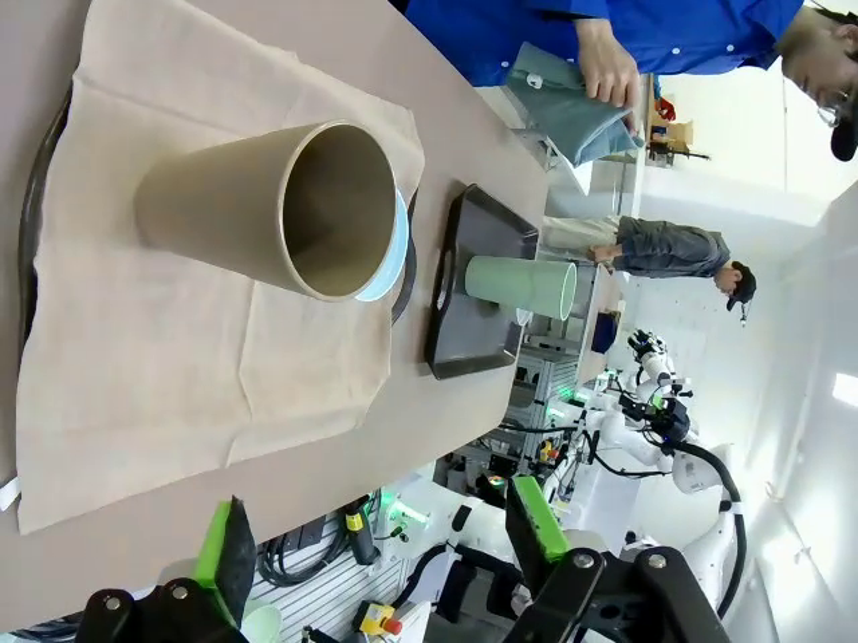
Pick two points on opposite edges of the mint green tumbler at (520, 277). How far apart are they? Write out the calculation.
Physical size ~ 7.2 cm
Edges: (516, 307), (524, 259)
Size in the image = sqrt((524 - 516)**2 + (307 - 259)**2) = 49 px
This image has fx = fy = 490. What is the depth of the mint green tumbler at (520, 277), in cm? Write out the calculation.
Distance from the camera = focal length * physical size / size in the image = 490 * 7.2 / 49 = 72.0 cm
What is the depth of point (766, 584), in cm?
276.7
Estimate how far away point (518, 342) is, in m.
1.004
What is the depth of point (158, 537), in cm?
34.5
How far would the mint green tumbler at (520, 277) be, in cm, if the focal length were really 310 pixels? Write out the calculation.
Distance from the camera = focal length * physical size / size in the image = 310 * 7.2 / 49 = 45.6 cm
